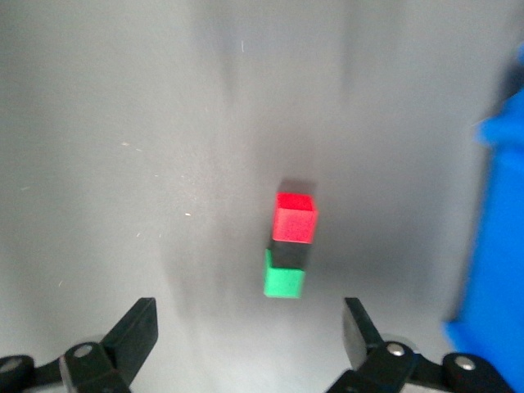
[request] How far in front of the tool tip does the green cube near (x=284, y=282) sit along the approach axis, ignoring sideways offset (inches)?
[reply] 5.7
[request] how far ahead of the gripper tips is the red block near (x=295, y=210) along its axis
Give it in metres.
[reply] 0.119
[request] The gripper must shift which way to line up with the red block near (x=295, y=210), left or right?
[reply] right
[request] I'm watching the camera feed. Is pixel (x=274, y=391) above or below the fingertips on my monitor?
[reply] below
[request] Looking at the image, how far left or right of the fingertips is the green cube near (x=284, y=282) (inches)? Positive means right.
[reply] 1.3
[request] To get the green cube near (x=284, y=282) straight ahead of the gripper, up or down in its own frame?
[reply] down
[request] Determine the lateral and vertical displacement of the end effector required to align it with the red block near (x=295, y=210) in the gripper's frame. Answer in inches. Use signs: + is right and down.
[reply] [1.6, -1.4]
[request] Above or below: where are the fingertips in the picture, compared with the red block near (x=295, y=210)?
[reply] below
